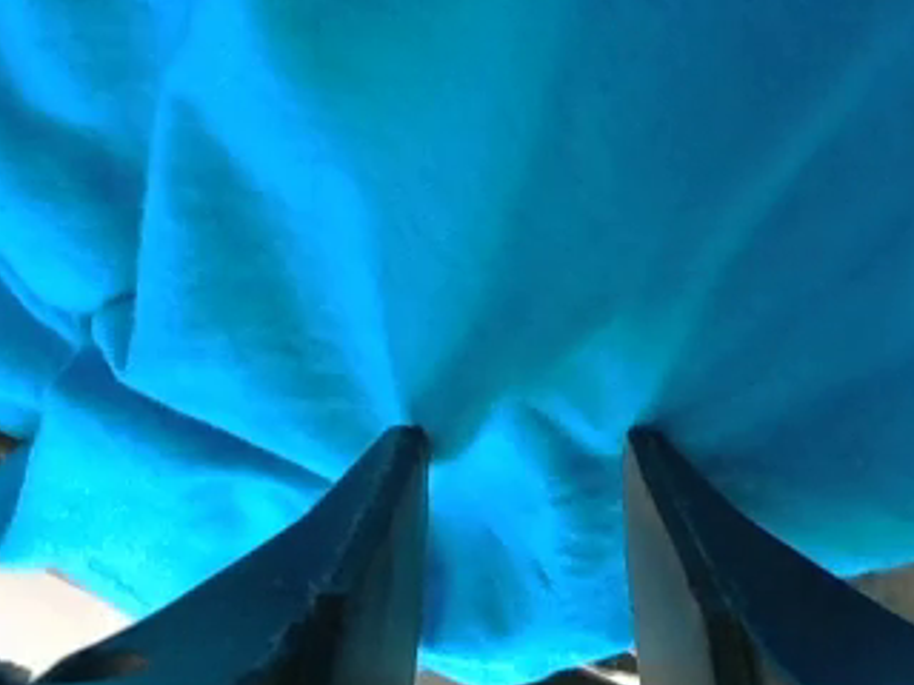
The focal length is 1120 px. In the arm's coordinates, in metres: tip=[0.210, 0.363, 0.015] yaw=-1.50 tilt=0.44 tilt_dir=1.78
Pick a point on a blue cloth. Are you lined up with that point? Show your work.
Blue cloth: at (852, 49)
Going straight down, the gripper lands at: (523, 451)
Gap right in the image ≈ 0.026 m
Gap up in the image ≈ 0.072 m
Image right, in the arm's axes = (cos(yaw), sin(yaw)) = (cos(-1.50), sin(-1.50)) = (0.071, -0.997)
Image up, in the arm's axes = (-sin(yaw), cos(yaw)) = (0.997, 0.071)
Move = gap right · image right + gap up · image up = 0.026 · (0.071, -0.997) + 0.072 · (0.997, 0.071) = (0.074, -0.021) m
Goal = tip + move = (0.210, 0.363) + (0.074, -0.021) = (0.284, 0.342) m
Length of the move = √(0.074² + (-0.021)²) = 0.077 m
Lined up (within 0.02 m)? 0.077 ≥ 0.02, so no
